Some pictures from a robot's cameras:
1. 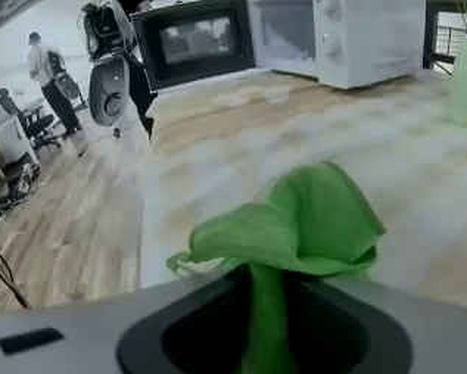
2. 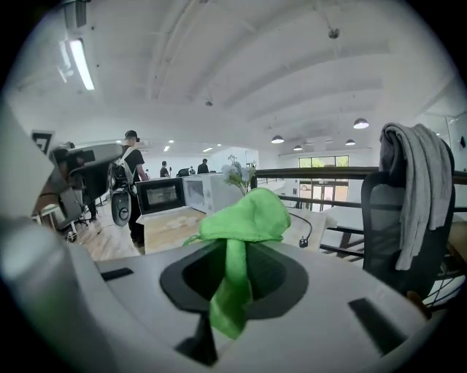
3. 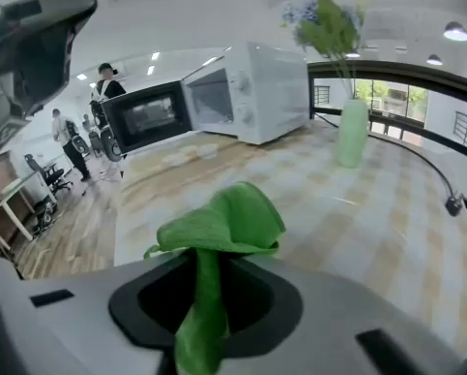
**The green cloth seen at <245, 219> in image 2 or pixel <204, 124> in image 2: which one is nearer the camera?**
Looking at the green cloth seen at <245, 219> in image 2 and pixel <204, 124> in image 2, the camera sits closer to the green cloth seen at <245, 219> in image 2.

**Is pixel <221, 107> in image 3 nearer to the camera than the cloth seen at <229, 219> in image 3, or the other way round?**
Between the cloth seen at <229, 219> in image 3 and pixel <221, 107> in image 3, the one more in the foreground is the cloth seen at <229, 219> in image 3.

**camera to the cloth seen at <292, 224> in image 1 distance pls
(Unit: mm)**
The camera sees the cloth seen at <292, 224> in image 1 at a depth of 108 millimeters.

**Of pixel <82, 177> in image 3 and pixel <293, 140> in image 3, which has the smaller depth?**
Checking pixel <82, 177> in image 3 against pixel <293, 140> in image 3, the one with less depth is pixel <293, 140> in image 3.

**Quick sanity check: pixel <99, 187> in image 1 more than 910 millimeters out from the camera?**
Yes

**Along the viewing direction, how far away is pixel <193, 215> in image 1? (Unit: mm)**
Relative to the camera, pixel <193, 215> in image 1 sits at a depth of 189 millimeters.

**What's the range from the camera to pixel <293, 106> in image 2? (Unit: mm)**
Relative to the camera, pixel <293, 106> in image 2 sits at a depth of 3280 millimeters.

